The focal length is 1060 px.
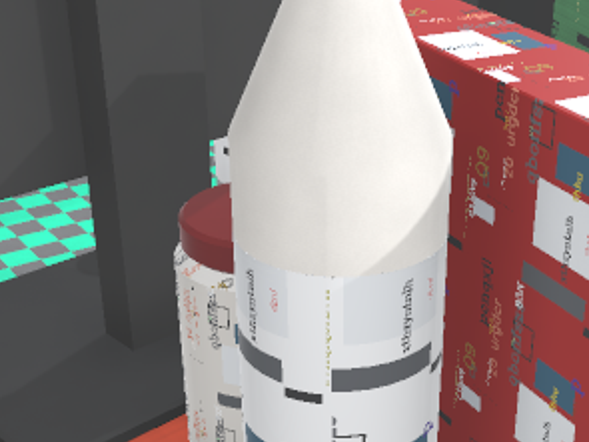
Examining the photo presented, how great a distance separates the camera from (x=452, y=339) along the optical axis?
44.0cm

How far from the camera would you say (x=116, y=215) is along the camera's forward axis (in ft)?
1.79

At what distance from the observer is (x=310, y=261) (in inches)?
13.79

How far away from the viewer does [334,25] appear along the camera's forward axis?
0.33m

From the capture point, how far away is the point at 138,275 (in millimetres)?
564

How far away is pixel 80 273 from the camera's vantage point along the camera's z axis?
658 mm

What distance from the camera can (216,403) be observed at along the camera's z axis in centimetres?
46.6

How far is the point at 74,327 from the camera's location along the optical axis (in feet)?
1.97

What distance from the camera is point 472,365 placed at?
1.409 feet
